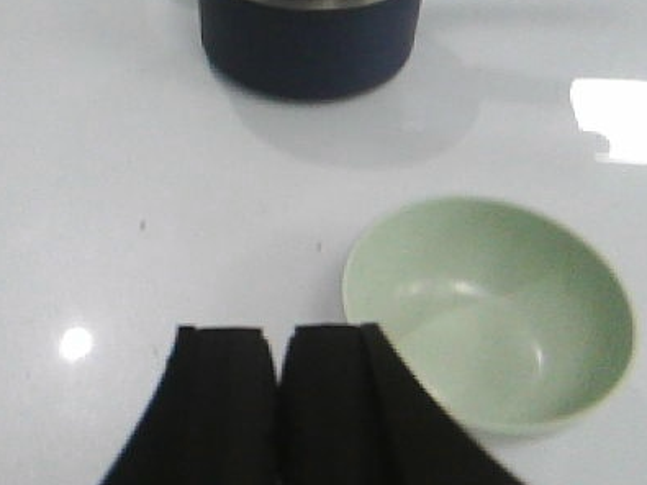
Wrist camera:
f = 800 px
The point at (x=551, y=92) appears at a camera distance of 58.5 cm.
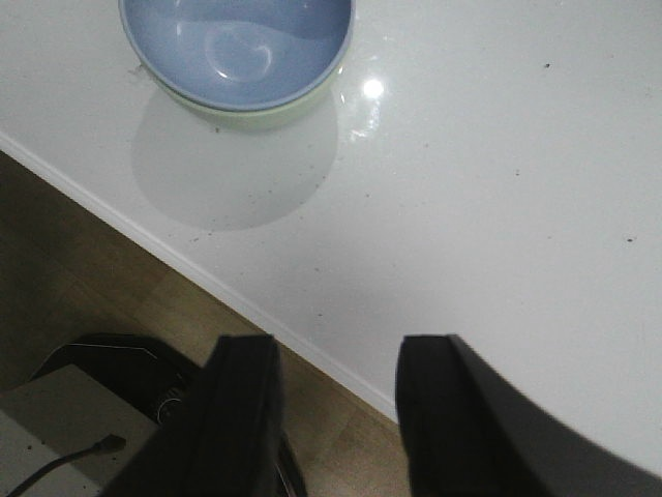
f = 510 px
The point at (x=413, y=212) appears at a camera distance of 34.2 cm.
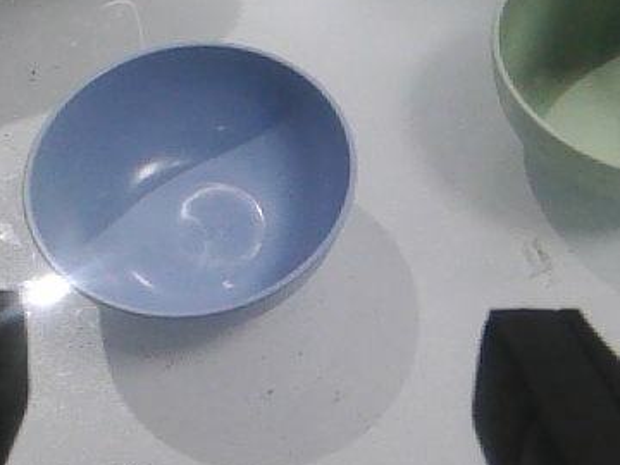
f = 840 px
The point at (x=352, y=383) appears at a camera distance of 34.9 cm.
